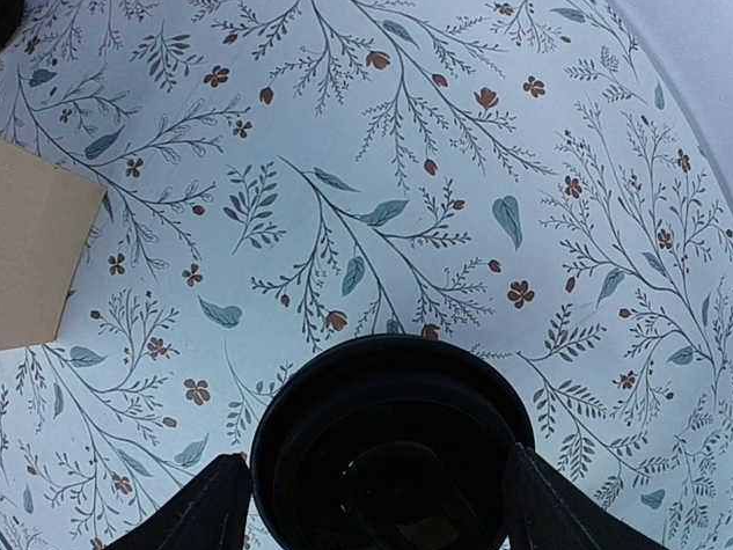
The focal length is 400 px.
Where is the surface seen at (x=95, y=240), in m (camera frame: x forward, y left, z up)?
(0.212, 0.174, 0.022)

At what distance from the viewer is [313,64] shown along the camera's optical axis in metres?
0.225

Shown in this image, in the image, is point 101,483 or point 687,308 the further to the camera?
point 687,308

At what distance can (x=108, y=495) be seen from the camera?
20.2 centimetres

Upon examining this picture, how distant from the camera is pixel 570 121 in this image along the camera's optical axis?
0.233m

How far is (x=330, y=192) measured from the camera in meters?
0.221

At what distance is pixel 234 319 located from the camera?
21.5 centimetres

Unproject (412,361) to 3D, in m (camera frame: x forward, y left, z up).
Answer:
(0.106, -0.013, -0.024)

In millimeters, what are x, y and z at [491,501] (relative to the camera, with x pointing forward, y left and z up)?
(97, -36, -66)

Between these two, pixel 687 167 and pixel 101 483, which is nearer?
pixel 101 483

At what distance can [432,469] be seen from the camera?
0.095m

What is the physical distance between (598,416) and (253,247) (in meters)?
0.246

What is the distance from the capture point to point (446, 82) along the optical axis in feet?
0.751

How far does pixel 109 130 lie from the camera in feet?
0.710

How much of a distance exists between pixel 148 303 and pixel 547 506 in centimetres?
22.5

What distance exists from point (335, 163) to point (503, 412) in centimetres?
16.7

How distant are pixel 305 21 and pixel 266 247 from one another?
0.157 m

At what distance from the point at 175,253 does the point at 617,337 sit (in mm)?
287

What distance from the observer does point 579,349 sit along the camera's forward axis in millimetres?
224

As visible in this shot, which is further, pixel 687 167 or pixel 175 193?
pixel 687 167

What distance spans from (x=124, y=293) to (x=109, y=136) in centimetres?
10.8
